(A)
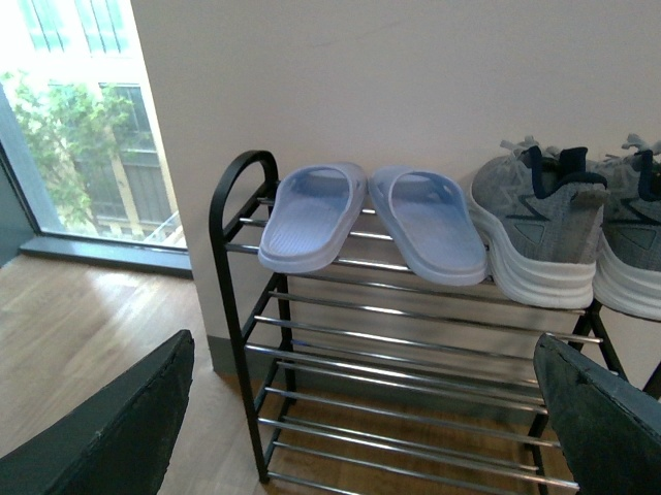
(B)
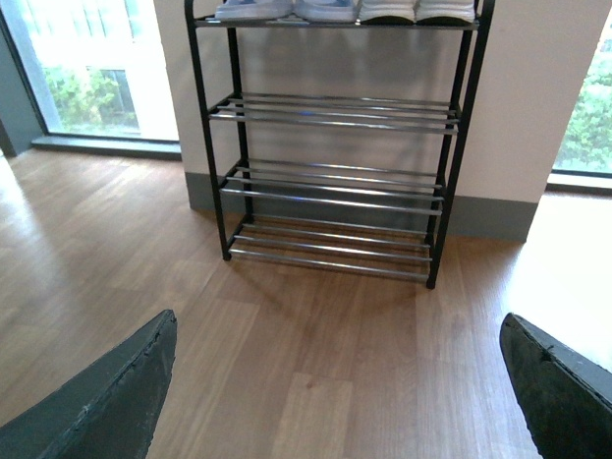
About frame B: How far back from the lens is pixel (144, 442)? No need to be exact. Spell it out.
eight centimetres

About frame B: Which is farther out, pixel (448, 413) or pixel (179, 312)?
pixel (179, 312)

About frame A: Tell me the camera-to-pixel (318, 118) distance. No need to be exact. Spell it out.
fifty-three centimetres

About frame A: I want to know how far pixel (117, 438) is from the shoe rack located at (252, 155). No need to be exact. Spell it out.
forty-two centimetres

